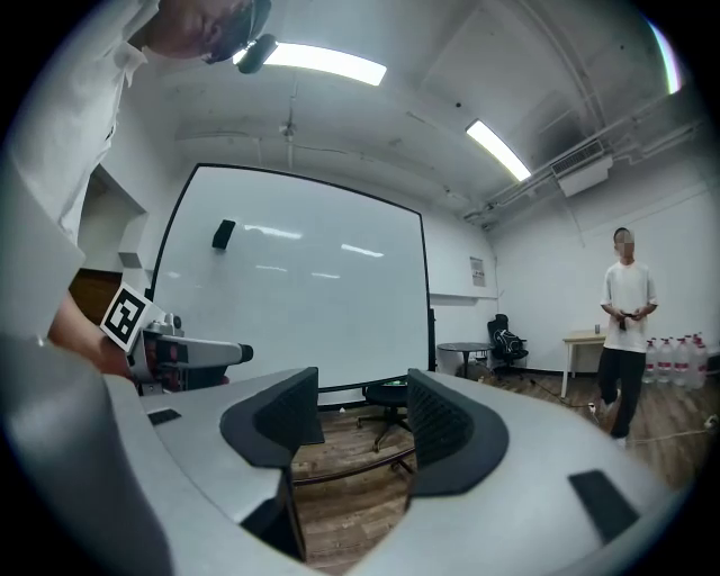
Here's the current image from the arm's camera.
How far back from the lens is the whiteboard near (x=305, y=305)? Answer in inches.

It's roughly 24.6 inches from the lens.

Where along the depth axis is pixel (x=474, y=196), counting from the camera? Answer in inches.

Looks like 106.8 inches.

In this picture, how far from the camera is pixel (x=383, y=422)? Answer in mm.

I'd estimate 1589 millimeters.

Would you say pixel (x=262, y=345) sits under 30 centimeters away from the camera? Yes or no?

no

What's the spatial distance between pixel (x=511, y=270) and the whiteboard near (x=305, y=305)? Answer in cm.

I'd say 415.4 centimeters.

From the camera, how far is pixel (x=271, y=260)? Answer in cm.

About 60.3 centimeters.

